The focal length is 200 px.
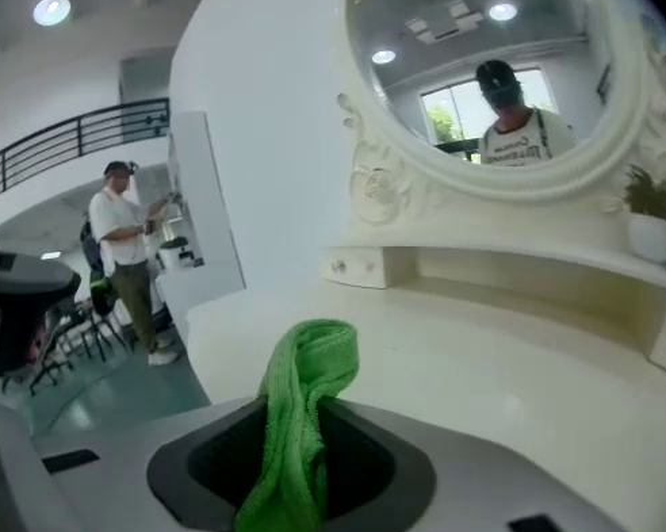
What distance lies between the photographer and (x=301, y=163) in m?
0.599

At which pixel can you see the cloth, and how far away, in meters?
[310, 356], 0.104 meters

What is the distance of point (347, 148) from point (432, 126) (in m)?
0.190

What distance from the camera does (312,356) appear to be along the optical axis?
0.343ft

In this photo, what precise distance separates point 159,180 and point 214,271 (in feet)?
8.174

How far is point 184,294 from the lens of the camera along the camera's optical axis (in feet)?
3.844

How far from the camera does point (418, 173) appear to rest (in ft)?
1.182

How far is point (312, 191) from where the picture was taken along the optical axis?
1.974 feet

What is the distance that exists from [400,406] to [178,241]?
284.8 cm

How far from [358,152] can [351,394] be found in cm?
45.7

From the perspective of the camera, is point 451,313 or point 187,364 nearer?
point 451,313

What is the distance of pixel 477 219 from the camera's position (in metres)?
0.317

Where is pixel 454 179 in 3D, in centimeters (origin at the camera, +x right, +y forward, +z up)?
(19.8, 31.3, 14.2)

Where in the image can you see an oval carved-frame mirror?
(486, 65)

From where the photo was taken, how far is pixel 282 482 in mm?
61

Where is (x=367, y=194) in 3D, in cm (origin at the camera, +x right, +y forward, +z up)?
(7.6, 44.2, 15.5)

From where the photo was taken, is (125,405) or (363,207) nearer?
(363,207)

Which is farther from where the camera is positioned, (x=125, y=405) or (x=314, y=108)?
(x=125, y=405)

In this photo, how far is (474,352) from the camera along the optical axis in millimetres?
174
